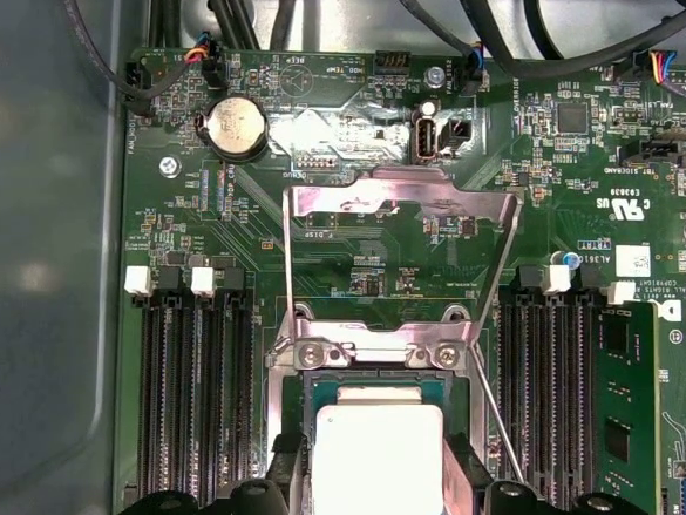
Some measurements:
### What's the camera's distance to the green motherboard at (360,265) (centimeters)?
It's about 16.6 cm away.

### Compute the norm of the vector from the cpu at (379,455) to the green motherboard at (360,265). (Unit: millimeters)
About 63 mm, straight-line.

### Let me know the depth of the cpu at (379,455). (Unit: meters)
I'd estimate 0.149 m.

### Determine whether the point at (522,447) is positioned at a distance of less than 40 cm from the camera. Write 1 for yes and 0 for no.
1

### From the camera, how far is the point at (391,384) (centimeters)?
Looks like 15.8 cm.

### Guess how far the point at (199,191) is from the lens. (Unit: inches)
6.5 in from the camera.

